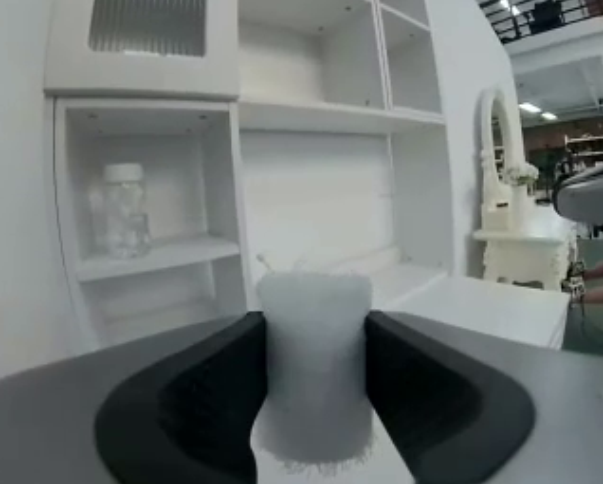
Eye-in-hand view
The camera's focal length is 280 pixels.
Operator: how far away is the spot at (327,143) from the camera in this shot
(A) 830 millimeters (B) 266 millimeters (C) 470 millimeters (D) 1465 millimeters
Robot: A
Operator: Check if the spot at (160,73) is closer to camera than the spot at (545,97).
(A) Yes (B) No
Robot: A
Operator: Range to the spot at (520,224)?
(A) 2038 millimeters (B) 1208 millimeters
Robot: B
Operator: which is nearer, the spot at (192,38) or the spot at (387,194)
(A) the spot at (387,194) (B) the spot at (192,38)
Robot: B
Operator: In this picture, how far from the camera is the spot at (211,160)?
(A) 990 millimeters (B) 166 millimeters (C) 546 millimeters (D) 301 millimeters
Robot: C
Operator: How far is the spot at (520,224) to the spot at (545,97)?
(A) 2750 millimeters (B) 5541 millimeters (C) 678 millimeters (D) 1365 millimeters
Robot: B
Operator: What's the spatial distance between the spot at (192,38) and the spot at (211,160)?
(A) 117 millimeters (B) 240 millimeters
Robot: B
